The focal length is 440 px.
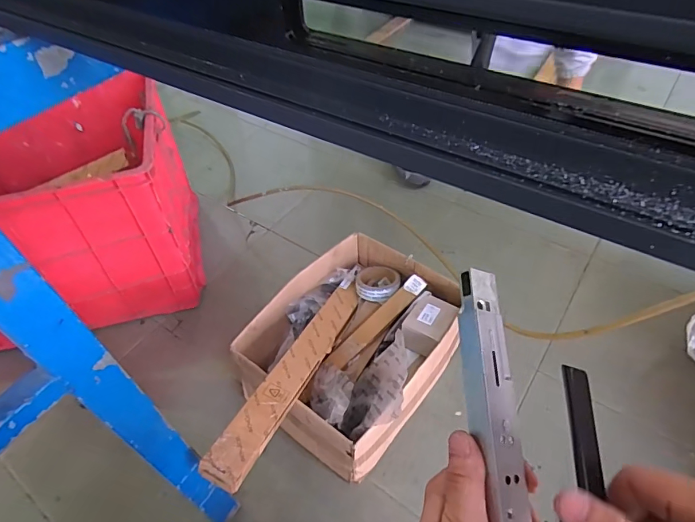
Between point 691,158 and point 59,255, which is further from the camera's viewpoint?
point 59,255

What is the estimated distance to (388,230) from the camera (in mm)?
1427

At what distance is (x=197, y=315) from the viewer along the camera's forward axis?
114.1 centimetres

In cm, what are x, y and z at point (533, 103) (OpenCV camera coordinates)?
(6.2, -5.3, 14.8)

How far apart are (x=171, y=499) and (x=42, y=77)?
31.61 inches

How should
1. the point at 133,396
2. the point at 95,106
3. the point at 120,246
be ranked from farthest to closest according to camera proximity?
the point at 95,106, the point at 120,246, the point at 133,396

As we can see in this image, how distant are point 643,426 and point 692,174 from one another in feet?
3.284

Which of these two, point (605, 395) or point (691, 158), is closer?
point (691, 158)

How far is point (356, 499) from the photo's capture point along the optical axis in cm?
83.3

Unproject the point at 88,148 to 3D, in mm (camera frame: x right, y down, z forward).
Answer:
(-769, -333, 1293)

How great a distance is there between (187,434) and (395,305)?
0.542m

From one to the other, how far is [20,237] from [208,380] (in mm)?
476

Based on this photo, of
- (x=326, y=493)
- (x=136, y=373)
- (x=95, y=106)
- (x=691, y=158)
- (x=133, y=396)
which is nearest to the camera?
(x=691, y=158)

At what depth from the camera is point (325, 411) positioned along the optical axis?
2.470 feet

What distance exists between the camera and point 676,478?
22.7cm

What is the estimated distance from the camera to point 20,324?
0.369 metres

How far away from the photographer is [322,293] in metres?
1.010

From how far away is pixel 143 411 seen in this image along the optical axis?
1.725 ft

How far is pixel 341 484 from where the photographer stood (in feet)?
2.757

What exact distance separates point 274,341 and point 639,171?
0.874 m

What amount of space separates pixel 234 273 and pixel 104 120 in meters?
0.569

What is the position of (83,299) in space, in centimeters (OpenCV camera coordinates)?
(-61.1, 8.9, 100.8)

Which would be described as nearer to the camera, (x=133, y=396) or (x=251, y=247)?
(x=133, y=396)
